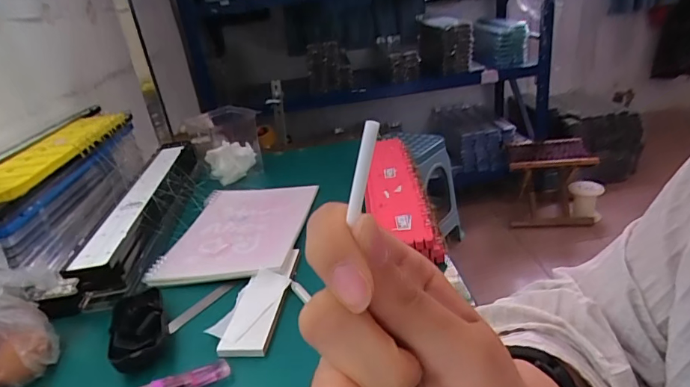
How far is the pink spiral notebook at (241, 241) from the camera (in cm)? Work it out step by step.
Edge pixels: (143, 281), (318, 186)
Real span: about 29.5 cm
Span in the image = sqrt((318 - 143)^2 + (281 - 186)^2) = 199 px
Focal length: about 440 px
Depth = focal length * real span / span in the image = 440 * 29.5 / 199 = 65.2 cm
